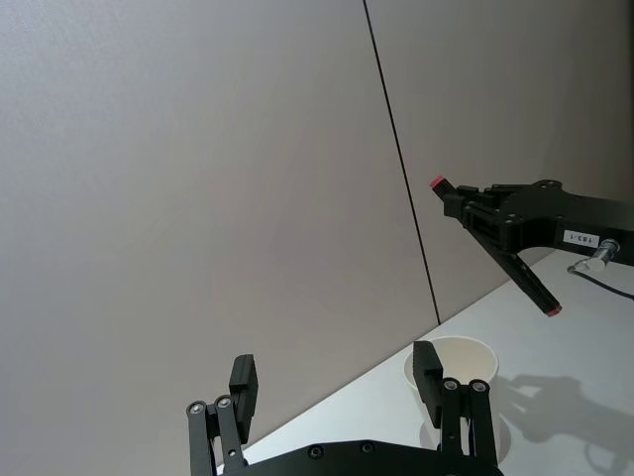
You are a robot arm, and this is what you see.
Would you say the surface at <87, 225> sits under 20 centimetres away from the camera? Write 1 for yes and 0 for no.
0
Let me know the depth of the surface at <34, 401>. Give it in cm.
Somewhere near 37.7 centimetres.
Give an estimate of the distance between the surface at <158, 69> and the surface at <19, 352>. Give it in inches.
It's about 12.0 inches.
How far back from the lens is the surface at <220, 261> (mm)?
That's 448 millimetres.
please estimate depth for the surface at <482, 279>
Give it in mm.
651 millimetres from the camera.
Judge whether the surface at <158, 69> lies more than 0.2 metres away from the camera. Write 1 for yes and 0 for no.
1
